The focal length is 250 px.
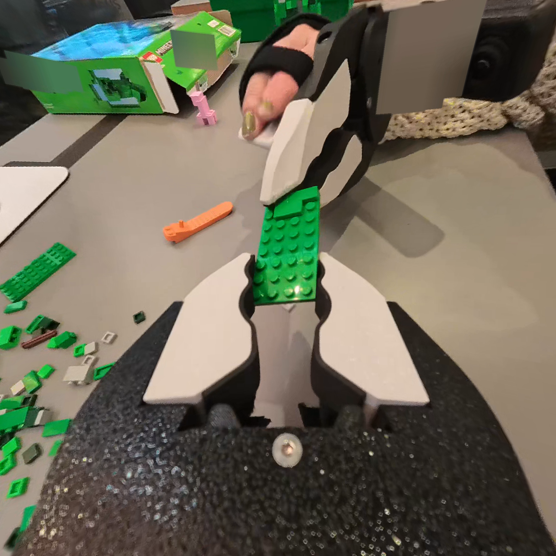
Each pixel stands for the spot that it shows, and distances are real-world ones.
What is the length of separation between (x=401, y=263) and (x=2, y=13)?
167.65 inches

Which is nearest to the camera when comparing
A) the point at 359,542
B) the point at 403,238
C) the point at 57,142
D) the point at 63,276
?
the point at 359,542

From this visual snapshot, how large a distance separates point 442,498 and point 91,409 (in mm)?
75

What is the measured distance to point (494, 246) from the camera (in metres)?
0.195

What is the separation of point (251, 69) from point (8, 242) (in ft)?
1.079

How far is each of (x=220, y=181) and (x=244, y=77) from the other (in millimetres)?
148

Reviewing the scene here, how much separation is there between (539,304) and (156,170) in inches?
15.89

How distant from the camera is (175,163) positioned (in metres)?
0.332

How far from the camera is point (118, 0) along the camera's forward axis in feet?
9.025

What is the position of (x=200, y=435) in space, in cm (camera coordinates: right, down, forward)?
(-1.6, 3.2, 5.2)

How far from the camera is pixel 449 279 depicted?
0.612 feet

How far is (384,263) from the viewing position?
202mm

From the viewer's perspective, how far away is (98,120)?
1.446 feet

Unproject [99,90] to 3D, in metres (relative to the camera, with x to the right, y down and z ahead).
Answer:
(-0.286, -0.305, 0.411)

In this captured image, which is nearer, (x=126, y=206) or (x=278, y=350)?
(x=278, y=350)

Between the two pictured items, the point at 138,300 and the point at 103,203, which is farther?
the point at 103,203

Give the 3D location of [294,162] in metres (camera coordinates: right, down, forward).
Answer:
(0.009, -0.061, 0.132)

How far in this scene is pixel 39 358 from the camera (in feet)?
0.666

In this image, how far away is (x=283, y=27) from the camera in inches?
6.75

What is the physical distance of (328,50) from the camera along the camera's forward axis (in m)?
0.126

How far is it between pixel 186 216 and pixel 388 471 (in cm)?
27.4

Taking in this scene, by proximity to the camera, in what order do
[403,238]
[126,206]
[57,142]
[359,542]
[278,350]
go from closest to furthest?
[359,542]
[278,350]
[403,238]
[126,206]
[57,142]

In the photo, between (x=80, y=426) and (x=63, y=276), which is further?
(x=63, y=276)
